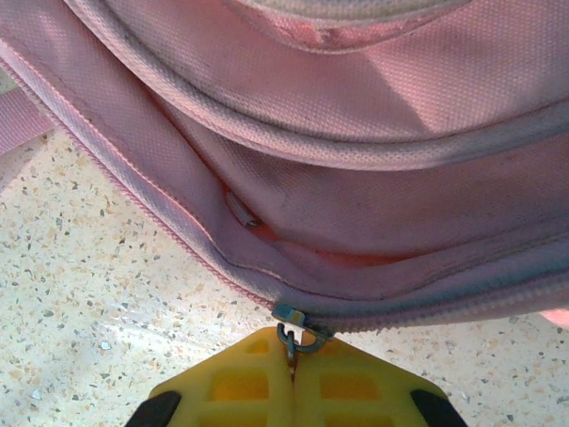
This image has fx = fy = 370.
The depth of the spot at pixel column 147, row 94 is 3.5 inches.
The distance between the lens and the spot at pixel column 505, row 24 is 2.8 inches.
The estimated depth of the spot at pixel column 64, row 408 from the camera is 6.5 inches.
